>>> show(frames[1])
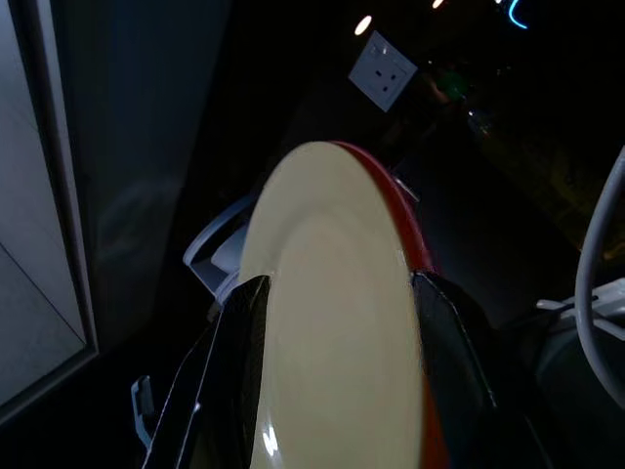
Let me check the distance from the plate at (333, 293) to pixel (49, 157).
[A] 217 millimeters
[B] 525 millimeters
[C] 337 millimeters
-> [B]
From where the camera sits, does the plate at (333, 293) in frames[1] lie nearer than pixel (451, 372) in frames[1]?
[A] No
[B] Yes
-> [A]
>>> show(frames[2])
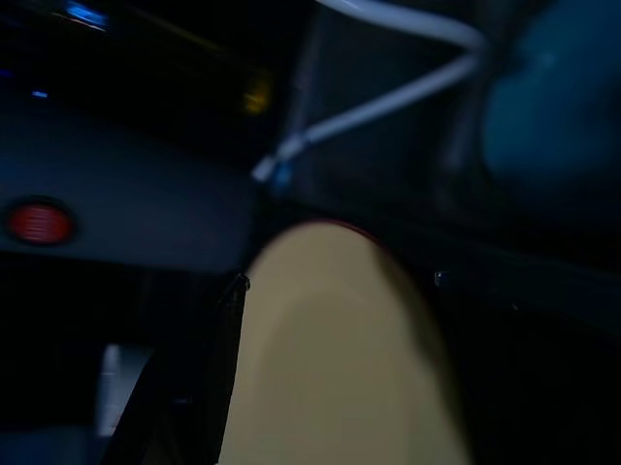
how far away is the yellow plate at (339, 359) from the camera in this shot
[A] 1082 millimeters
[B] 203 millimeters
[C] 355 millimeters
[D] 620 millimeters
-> [B]
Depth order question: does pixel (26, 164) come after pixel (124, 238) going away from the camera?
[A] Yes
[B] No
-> [B]
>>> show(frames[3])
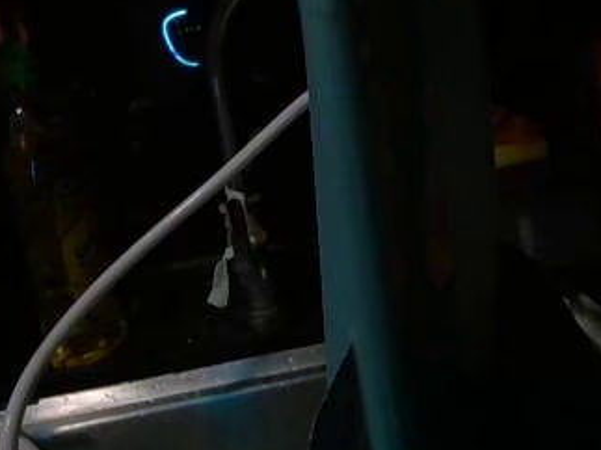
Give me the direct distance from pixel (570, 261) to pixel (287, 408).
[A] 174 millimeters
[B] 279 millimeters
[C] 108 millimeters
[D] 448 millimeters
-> [B]
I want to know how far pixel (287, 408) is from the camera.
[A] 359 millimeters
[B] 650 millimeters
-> [B]
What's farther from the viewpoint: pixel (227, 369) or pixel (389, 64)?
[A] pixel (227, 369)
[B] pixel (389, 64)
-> [A]
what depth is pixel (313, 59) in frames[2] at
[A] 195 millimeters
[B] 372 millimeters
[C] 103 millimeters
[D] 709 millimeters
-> [B]
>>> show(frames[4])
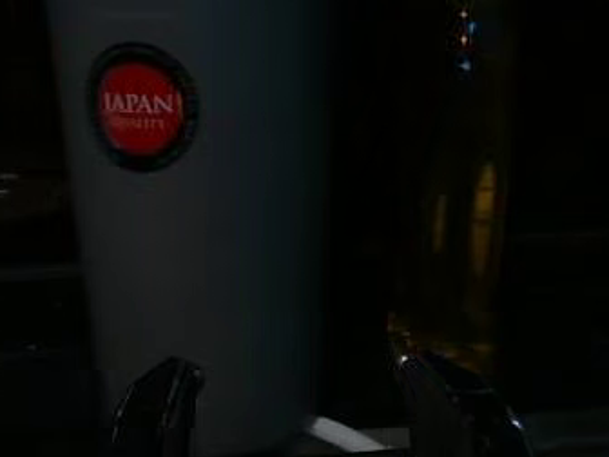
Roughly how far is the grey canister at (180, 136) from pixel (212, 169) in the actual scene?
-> 18 millimeters
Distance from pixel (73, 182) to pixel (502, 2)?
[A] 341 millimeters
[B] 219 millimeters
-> [B]
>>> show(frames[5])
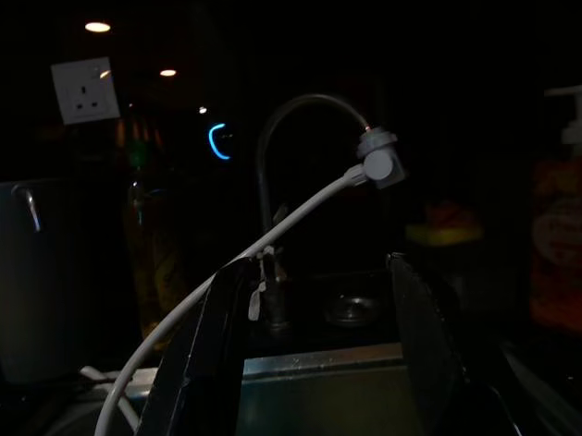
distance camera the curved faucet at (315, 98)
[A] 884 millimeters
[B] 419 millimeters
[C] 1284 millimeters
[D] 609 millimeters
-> [B]
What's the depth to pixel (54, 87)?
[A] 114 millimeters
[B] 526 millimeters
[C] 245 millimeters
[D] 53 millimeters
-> [B]
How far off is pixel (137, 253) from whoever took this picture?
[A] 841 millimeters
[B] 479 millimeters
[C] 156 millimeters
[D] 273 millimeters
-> [B]
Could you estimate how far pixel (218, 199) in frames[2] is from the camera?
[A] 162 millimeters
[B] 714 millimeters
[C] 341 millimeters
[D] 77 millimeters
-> [C]
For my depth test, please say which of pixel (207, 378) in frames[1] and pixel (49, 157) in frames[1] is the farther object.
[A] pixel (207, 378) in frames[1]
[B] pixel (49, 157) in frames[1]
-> [B]
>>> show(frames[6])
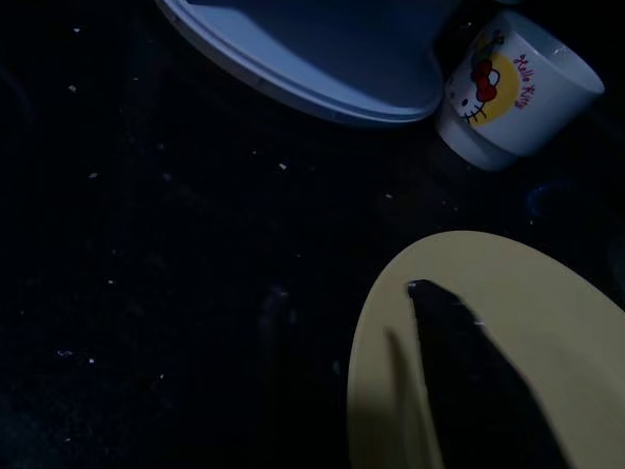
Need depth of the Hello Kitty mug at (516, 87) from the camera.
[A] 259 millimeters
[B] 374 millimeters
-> [A]
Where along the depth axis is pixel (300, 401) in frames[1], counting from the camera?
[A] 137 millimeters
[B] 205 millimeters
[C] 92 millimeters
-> [B]
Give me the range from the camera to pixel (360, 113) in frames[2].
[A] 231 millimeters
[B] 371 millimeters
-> [B]
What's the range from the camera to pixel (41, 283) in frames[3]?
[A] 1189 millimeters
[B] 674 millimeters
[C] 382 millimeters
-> [B]
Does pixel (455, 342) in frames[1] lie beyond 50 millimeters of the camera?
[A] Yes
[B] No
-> [A]
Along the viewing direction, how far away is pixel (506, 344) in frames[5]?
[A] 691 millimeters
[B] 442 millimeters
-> [B]
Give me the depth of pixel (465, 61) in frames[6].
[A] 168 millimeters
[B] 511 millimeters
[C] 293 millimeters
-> [C]
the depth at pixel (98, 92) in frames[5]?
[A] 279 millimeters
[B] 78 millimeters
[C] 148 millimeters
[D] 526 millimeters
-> [D]
